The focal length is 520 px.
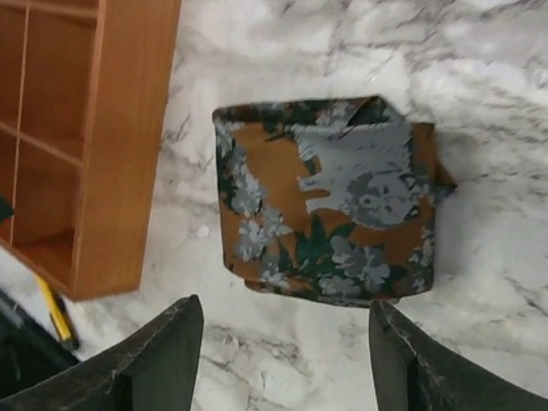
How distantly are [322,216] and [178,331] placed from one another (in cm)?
8.4

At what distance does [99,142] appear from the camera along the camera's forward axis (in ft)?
1.02

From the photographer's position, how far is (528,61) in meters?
0.20

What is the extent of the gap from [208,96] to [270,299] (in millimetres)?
124

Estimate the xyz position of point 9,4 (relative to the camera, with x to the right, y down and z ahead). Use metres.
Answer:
(-0.175, -0.133, 0.360)

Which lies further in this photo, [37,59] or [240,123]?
[37,59]

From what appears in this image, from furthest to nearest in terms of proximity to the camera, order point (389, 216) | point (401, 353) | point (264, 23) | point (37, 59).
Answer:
point (37, 59)
point (264, 23)
point (389, 216)
point (401, 353)

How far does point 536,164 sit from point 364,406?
13.9cm

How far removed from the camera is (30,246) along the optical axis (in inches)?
15.08

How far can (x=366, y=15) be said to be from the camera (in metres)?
0.24

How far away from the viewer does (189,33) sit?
319mm

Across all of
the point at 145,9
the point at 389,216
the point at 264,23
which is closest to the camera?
the point at 389,216

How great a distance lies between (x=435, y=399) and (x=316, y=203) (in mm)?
122

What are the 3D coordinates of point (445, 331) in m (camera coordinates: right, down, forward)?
(0.075, 0.055, 0.219)

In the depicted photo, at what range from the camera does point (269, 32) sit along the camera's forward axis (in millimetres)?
278

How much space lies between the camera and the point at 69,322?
1.410ft

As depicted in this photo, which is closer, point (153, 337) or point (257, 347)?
point (153, 337)

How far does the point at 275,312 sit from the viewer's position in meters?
0.28

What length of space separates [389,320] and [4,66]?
1.298 feet

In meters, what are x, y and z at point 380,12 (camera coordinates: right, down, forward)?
(0.048, -0.086, 0.235)

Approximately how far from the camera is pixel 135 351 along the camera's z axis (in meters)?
0.10

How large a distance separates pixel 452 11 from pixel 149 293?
256mm

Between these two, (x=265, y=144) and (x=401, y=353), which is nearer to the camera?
(x=401, y=353)
